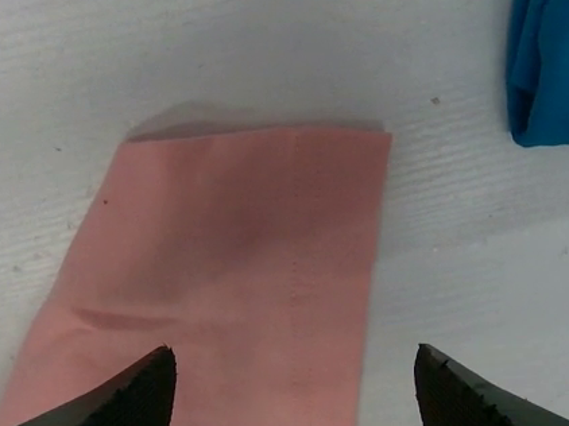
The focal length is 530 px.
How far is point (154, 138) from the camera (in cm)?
15.4
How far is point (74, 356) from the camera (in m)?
0.187
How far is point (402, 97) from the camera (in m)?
0.150
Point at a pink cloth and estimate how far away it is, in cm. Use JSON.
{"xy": [225, 250], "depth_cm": 17.2}
